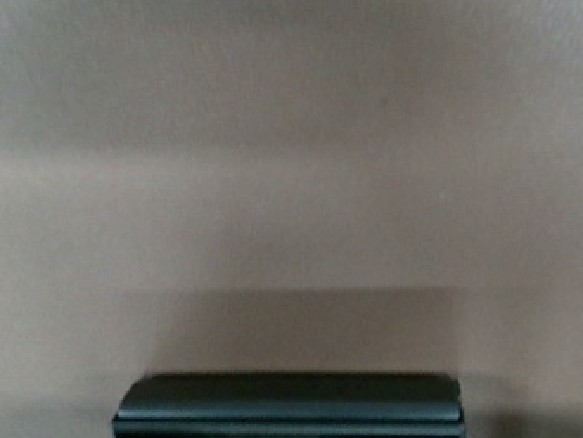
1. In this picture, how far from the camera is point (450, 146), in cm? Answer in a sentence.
The z-distance from the camera to point (450, 146) is 12.5 cm.
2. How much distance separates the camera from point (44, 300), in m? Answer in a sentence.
Looking through the camera, point (44, 300) is about 0.149 m away.
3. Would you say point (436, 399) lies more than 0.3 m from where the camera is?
no
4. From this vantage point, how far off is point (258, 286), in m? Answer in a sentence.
From the lens, point (258, 286) is about 0.140 m away.
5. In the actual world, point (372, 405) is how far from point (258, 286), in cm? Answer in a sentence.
Point (258, 286) lies at a distance from point (372, 405) of about 3.4 cm.
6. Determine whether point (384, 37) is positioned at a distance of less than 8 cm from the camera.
no
